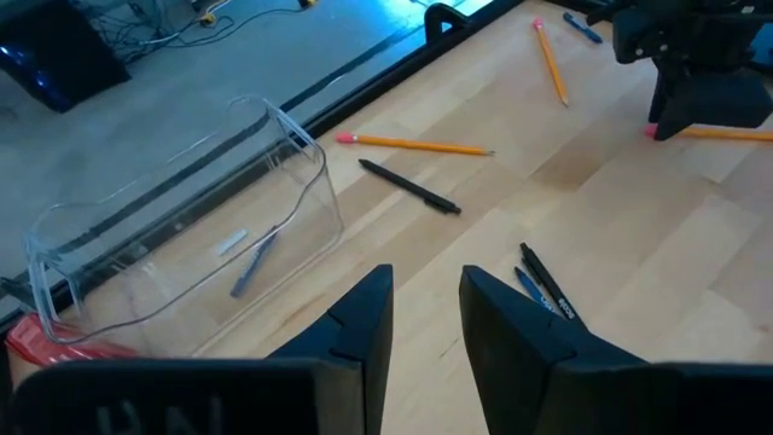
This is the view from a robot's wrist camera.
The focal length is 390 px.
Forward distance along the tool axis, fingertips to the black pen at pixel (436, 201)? 308 millimetres
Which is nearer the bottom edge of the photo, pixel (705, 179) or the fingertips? the fingertips
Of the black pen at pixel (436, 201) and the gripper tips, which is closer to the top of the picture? the black pen at pixel (436, 201)
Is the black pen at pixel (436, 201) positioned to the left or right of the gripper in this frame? right
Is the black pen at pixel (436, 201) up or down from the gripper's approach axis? down
